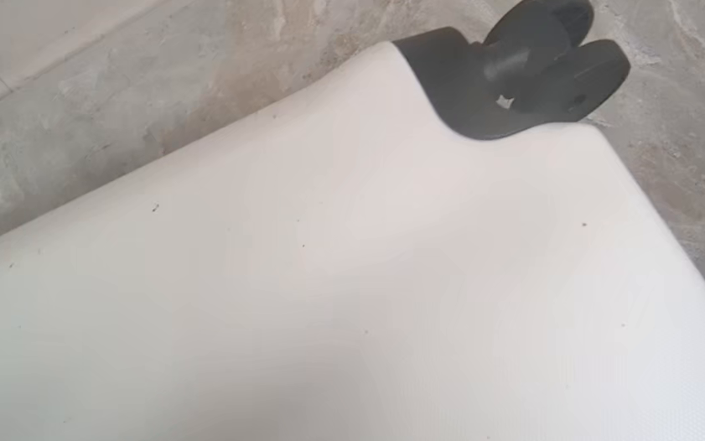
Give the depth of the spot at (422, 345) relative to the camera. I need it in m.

0.194

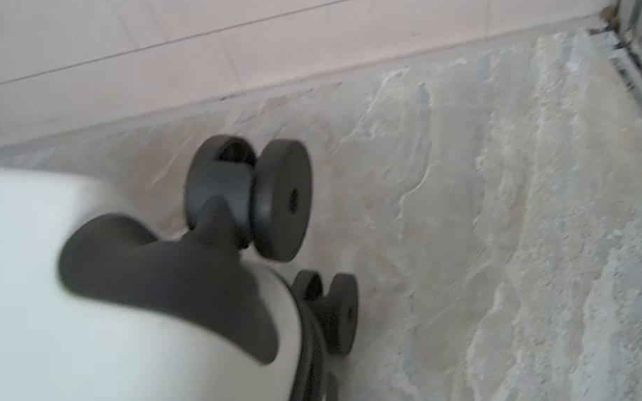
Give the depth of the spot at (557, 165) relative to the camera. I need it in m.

0.410

